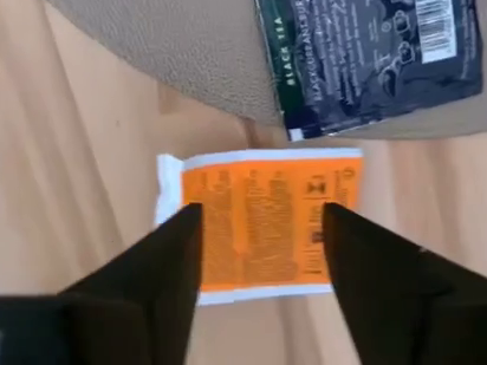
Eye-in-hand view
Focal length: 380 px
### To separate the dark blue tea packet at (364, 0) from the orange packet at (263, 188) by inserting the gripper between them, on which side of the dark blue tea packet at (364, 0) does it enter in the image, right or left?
Left.

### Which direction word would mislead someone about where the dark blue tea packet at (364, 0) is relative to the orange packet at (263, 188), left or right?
Left.

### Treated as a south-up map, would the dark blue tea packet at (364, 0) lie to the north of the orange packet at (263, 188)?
No.

